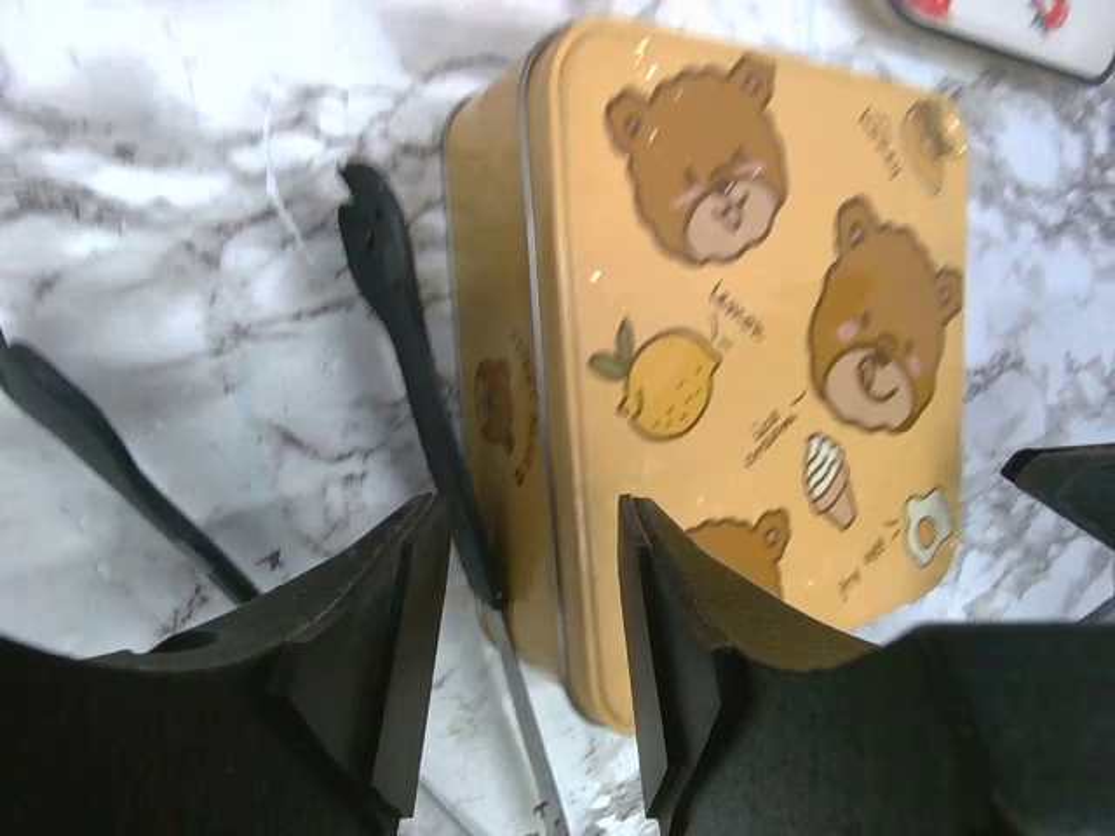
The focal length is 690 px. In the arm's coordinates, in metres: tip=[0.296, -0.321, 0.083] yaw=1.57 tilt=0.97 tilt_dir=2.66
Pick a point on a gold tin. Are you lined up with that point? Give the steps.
Gold tin: at (709, 234)
Going straight down, the gripper lands at: (415, 479)
Offset right in the picture ≈ 0.058 m
Offset up in the picture ≈ 0.067 m
Picture right, in the arm's axes = (cos(yaw), sin(yaw)) = (cos(1.57), sin(1.57)) = (0.001, 1.000)
Picture up, in the arm's axes = (-sin(yaw), cos(yaw)) = (-1.000, 0.001)
Move = offset right * picture right + offset up * picture up = 0.058 * (0.001, 1.000) + 0.067 * (-1.000, 0.001) = (-0.067, 0.058) m
Goal = tip + move = (0.296, -0.321) + (-0.067, 0.058) = (0.229, -0.263) m
Length of the move = sqrt((-0.067)^2 + 0.058^2) = 0.089 m
Lined up (within 0.02 m)? 0.089 >= 0.02, so no
